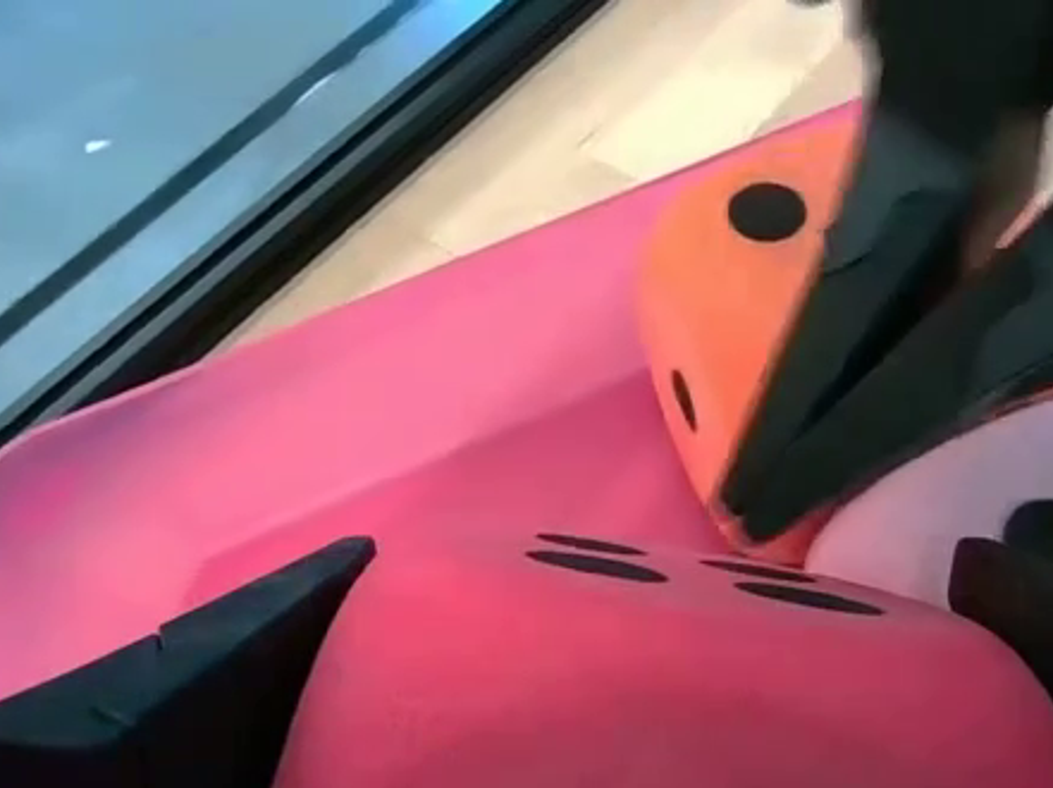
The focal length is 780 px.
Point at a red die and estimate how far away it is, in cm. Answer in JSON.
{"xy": [588, 700], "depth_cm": 8.2}
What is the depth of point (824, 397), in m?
0.13
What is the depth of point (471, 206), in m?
0.34
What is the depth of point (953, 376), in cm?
11.6
